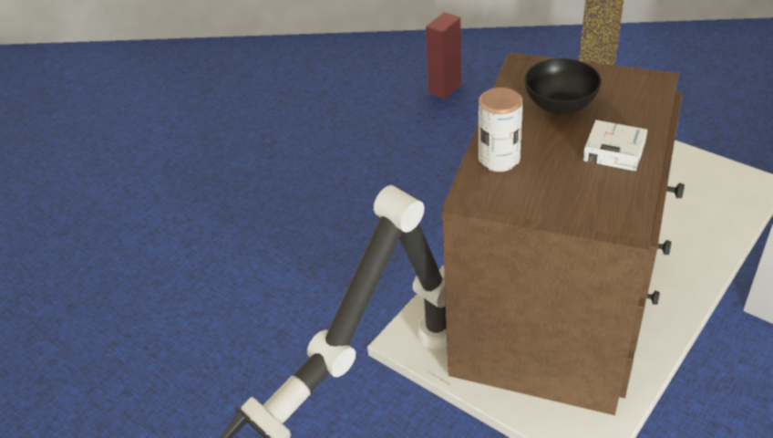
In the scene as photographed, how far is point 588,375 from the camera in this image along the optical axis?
56.70 inches

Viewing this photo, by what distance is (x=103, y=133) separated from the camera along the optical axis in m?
3.425

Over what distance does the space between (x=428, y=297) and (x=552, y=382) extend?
0.265m

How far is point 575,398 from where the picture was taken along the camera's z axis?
1.496 meters

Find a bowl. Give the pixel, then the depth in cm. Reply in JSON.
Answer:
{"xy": [562, 85], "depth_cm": 148.6}

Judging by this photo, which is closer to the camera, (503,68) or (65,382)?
(503,68)

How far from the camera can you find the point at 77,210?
3.094m

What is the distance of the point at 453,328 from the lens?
1.476 meters

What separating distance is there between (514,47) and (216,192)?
145.4 centimetres

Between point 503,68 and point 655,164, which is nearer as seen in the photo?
point 655,164

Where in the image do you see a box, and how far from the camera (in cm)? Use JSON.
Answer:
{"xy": [615, 145], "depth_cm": 133.0}

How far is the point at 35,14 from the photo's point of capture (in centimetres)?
387.3

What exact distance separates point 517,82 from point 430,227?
1407mm

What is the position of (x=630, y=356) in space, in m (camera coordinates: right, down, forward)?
(0.411, 0.231, 1.422)

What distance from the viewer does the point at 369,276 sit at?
1.344 m

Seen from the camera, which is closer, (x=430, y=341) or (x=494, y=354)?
(x=494, y=354)

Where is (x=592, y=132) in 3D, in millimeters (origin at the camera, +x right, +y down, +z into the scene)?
(332, -139, 1357)

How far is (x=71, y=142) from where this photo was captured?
3.396 metres

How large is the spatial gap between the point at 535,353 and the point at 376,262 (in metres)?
0.335
